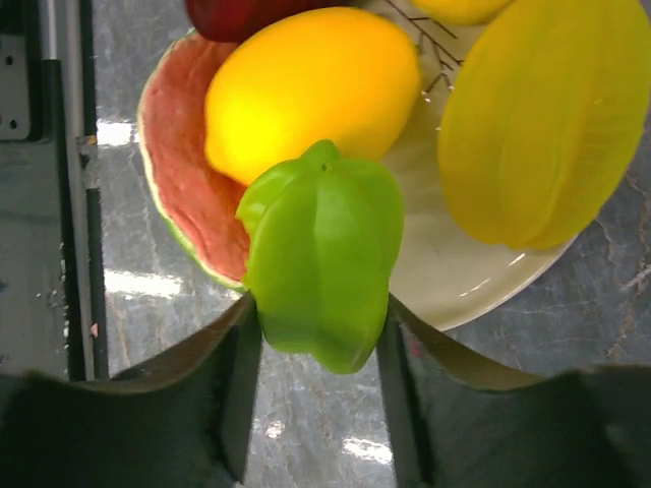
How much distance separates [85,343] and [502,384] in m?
0.296

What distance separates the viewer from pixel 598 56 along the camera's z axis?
4.76 inches

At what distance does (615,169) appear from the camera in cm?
12.6

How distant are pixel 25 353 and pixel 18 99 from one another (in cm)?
17.8

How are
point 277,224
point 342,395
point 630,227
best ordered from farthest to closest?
point 342,395
point 630,227
point 277,224

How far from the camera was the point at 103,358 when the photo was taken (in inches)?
10.82

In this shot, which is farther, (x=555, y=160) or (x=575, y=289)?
(x=575, y=289)

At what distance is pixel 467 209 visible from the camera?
144 mm

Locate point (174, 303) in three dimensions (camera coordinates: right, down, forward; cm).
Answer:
(-9.3, 3.6, 24.6)

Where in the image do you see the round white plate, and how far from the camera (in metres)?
(458, 276), 0.184 metres

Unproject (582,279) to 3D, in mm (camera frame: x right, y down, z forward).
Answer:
(116, 15, 176)

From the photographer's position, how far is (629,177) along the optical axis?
167mm

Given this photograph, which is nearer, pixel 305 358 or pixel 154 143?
pixel 154 143

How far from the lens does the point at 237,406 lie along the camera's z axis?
0.102m

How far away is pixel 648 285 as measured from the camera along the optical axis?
169 millimetres

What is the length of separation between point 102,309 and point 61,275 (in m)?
0.038

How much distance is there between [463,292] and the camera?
0.600ft

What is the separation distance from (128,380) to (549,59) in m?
0.146
